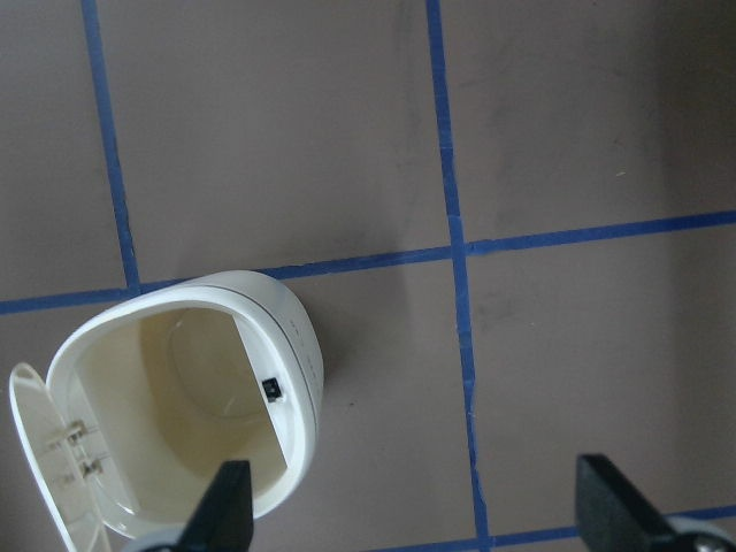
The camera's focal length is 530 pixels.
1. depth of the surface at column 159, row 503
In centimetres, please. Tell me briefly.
The depth of the surface at column 159, row 503 is 29.5 cm.
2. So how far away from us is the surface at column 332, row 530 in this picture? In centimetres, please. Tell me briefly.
The camera is separated from the surface at column 332, row 530 by 42.9 cm.
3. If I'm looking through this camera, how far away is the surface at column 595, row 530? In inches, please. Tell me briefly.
Measured from the camera, the surface at column 595, row 530 is 5.2 in away.
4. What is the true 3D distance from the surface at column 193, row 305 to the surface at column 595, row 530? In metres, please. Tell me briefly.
The surface at column 193, row 305 and the surface at column 595, row 530 are 0.201 m apart.
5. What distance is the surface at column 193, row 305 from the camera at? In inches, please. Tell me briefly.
From the viewpoint of this photo, the surface at column 193, row 305 is 10.4 in away.
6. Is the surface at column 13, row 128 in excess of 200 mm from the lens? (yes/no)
Yes
